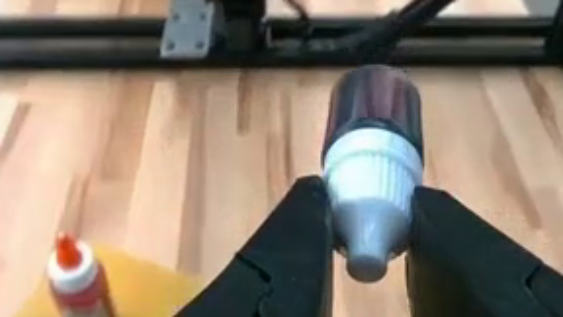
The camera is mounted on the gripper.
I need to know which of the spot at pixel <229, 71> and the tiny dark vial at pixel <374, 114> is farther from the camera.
the spot at pixel <229, 71>
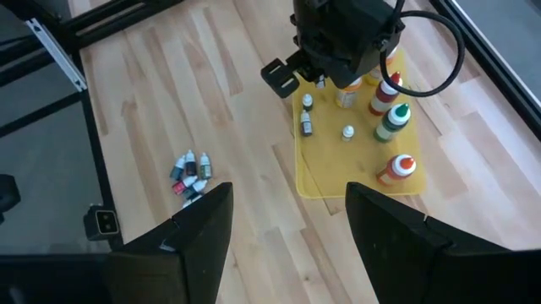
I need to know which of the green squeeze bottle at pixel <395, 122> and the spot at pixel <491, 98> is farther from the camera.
the spot at pixel <491, 98>
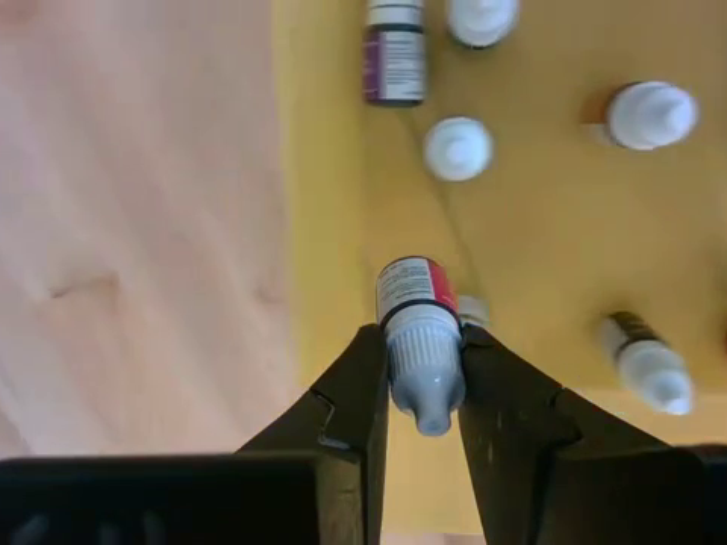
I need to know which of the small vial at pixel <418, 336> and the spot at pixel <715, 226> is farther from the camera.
the spot at pixel <715, 226>
